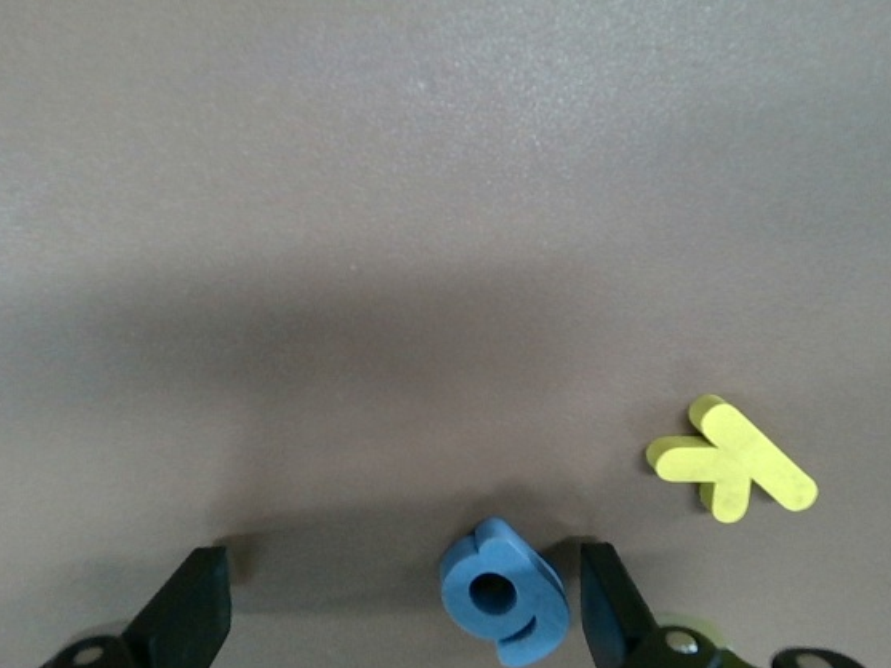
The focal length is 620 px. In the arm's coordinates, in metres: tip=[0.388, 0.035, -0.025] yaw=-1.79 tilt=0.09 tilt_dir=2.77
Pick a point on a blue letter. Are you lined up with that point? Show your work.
Blue letter: at (503, 590)
Spot straight below the gripper: (404, 558)
Error right in the picture ≈ 0.025 m
Error up in the picture ≈ 0.004 m
Picture right, in the arm's axes = (cos(yaw), sin(yaw)) = (cos(-1.79), sin(-1.79)) = (-0.217, -0.976)
Picture up, in the arm's axes = (-sin(yaw), cos(yaw)) = (0.976, -0.217)
Move = error right × picture right + error up × picture up = 0.025 × (-0.217, -0.976) + 0.004 × (0.976, -0.217) = (-0.002, -0.025) m
Target = tip + move = (0.388, 0.035) + (-0.002, -0.025) = (0.386, 0.010) m
Distance to move = √((-0.002)² + (-0.025)²) = 0.025 m
Lined up (within 0.02 m)? 0.025 ≥ 0.02, so no
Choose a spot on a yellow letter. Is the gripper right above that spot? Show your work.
Yellow letter: at (733, 459)
Spot straight below the gripper: (404, 558)
Error right in the picture ≈ 0.074 m
Error up in the picture ≈ 0.038 m
Picture right, in the arm's axes = (cos(yaw), sin(yaw)) = (cos(-1.79), sin(-1.79)) = (-0.217, -0.976)
Picture up, in the arm's axes = (-sin(yaw), cos(yaw)) = (0.976, -0.217)
Move = error right × picture right + error up × picture up = 0.074 × (-0.217, -0.976) + 0.038 × (0.976, -0.217) = (0.021, -0.080) m
Target = tip + move = (0.388, 0.035) + (0.021, -0.080) = (0.409, -0.045) m
Distance to move = √(0.021² + (-0.080)²) = 0.083 m
Lined up (within 0.02 m)? 0.083 ≥ 0.02, so no
